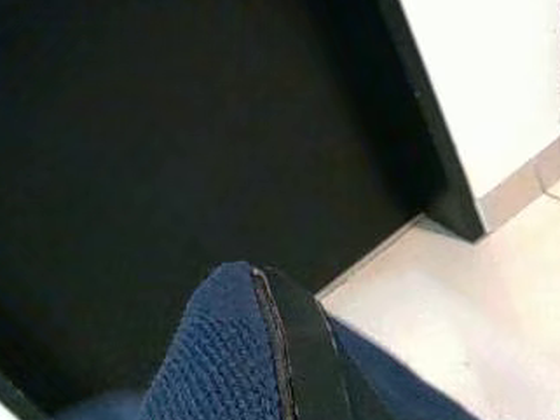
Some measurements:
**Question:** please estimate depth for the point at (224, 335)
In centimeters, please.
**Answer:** Approx. 8.5 cm.

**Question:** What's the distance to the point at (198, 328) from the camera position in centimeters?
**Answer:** Approx. 8.8 cm.

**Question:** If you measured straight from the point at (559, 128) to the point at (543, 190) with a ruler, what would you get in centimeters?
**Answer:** Approx. 11.7 cm.

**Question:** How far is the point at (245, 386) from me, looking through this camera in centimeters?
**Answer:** Approx. 7.7 cm.

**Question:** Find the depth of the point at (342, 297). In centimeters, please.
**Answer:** Approx. 137.8 cm.

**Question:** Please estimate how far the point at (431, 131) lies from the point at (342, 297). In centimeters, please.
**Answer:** Approx. 37.2 cm.

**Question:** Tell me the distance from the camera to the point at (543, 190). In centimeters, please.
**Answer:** Approx. 135.8 cm.

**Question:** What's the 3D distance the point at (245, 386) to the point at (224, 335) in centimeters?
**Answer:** Approx. 0.9 cm.

